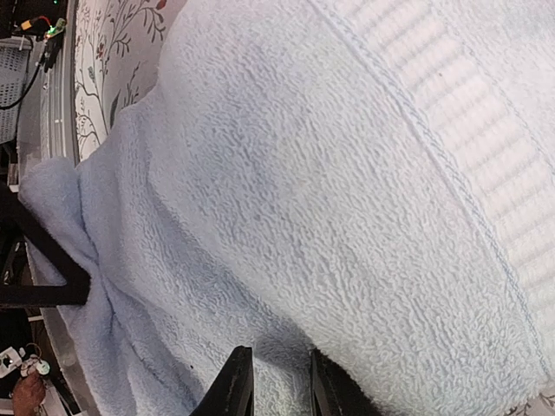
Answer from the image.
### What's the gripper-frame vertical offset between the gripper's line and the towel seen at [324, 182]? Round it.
up by 6 centimeters

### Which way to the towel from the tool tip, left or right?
right

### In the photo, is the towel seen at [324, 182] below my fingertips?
no

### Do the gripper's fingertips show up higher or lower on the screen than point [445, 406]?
higher

